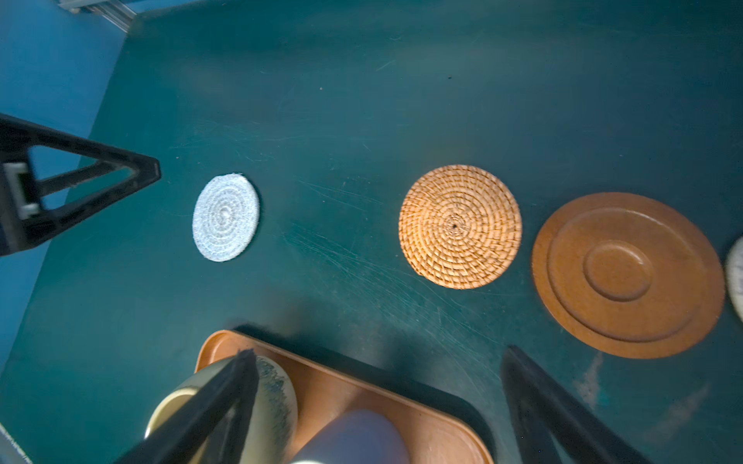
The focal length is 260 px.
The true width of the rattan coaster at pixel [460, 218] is 4.2 inches.
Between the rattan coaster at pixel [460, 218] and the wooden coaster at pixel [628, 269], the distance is 4.8 inches.
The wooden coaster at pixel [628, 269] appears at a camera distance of 7.5 inches.
